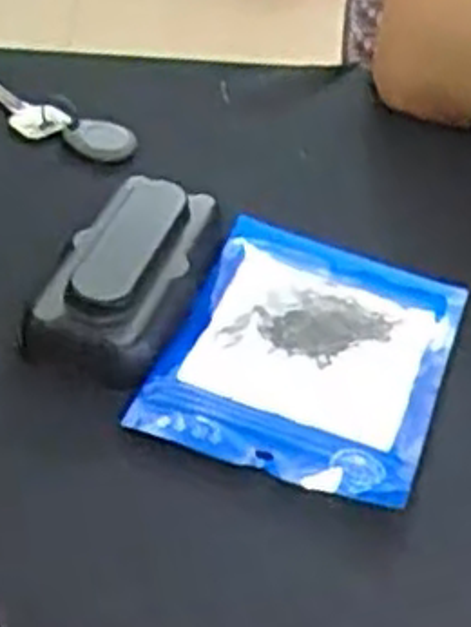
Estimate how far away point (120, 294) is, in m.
0.447
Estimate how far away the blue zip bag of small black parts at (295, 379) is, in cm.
44.3
